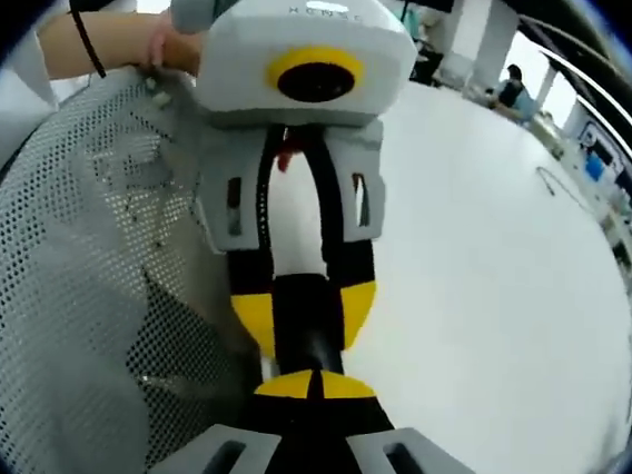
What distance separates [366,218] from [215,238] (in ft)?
0.251

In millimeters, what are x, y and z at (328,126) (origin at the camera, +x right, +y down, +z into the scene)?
(6, -53, 103)

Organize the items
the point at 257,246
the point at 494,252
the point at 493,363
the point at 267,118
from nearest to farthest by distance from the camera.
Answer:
1. the point at 267,118
2. the point at 257,246
3. the point at 493,363
4. the point at 494,252

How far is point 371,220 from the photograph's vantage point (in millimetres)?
118

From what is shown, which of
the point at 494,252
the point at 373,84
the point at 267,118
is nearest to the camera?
the point at 373,84

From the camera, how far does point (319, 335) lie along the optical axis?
130mm

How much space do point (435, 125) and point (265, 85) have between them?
42.9 centimetres

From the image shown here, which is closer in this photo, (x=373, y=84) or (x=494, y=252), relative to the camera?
(x=373, y=84)

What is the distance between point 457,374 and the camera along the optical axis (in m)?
0.134

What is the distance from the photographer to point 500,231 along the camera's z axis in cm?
22.7

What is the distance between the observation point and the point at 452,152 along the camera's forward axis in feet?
1.035

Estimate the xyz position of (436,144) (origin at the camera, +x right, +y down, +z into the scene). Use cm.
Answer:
(19.4, -15.3, 32.4)

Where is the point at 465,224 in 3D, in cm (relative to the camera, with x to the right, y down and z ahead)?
(16.6, -1.7, 22.4)

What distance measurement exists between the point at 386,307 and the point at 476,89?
9.506 feet

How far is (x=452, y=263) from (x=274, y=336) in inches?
6.64

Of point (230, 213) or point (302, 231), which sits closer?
point (230, 213)

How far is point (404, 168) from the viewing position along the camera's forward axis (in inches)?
10.45

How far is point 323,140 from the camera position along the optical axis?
106 mm

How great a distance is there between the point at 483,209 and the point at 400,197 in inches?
4.97

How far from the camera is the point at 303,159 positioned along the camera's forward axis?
0.253 metres

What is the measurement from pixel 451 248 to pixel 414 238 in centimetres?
4.2

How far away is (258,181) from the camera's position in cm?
10.6

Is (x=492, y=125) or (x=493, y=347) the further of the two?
(x=492, y=125)
